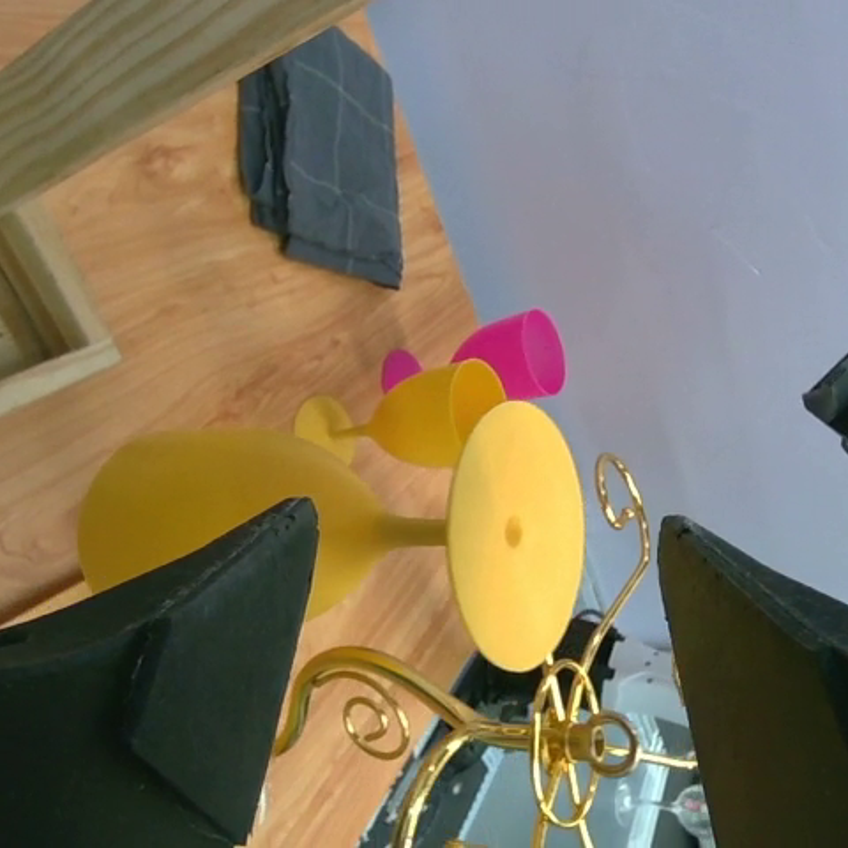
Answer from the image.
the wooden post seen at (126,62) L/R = left
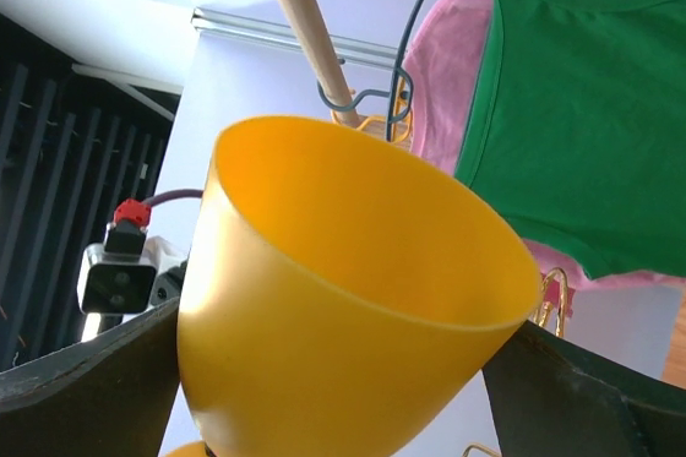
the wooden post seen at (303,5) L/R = left
